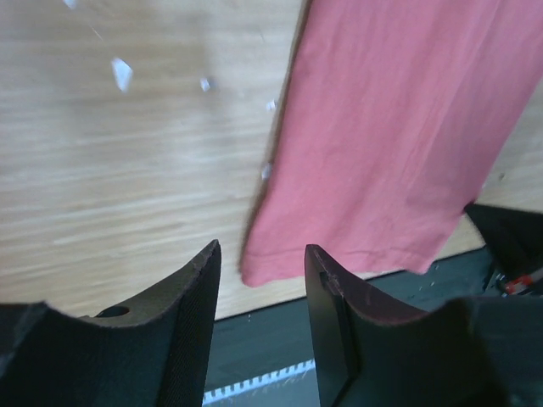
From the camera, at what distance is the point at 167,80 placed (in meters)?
0.201

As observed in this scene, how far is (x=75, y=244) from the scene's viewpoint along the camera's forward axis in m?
0.234

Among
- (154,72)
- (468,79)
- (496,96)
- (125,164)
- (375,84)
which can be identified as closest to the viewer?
(154,72)

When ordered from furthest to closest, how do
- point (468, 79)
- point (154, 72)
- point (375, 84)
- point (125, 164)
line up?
point (468, 79) > point (375, 84) > point (125, 164) > point (154, 72)

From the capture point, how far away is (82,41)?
177mm

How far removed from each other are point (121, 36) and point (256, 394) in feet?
1.308

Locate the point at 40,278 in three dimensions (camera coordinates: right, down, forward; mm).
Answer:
(-167, 53, 237)

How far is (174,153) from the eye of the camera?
224 millimetres

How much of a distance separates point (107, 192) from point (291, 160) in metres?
0.133

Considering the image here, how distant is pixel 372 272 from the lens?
14.36 inches

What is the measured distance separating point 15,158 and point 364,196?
10.14 inches

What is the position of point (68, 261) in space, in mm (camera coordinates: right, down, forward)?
(-147, 41, 238)

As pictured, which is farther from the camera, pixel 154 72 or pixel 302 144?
pixel 302 144

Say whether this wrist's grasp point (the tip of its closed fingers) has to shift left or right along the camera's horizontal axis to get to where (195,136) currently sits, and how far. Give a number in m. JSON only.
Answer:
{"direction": "left", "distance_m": 0.048}

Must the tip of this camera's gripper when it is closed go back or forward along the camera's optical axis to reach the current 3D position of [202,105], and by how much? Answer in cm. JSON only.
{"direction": "forward", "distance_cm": 6.6}

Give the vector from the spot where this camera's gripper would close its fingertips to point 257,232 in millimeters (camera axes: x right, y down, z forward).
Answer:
(-9, 5, 133)

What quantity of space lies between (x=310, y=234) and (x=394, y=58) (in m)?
0.158

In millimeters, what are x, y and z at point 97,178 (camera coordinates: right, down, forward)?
(-114, -18, 216)

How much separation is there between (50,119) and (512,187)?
0.440 m

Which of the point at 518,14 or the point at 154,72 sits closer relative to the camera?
the point at 154,72

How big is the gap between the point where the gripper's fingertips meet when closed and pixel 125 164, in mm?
123

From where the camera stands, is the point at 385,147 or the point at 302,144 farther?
the point at 385,147

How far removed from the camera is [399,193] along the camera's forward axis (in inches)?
12.30

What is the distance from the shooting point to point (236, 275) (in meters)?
0.299

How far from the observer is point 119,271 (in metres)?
0.256

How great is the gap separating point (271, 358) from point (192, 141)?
26.8 centimetres

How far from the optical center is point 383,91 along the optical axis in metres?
0.254
